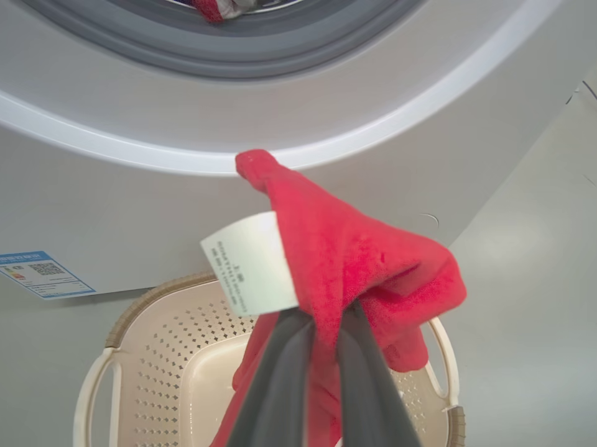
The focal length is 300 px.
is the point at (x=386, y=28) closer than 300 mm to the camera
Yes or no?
yes
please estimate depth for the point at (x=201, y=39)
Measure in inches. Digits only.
7.7
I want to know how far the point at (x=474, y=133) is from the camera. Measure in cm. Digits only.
26.4
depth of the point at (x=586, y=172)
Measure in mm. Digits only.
615
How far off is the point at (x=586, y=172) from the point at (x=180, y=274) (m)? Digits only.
0.833
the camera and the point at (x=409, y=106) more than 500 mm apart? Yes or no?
no
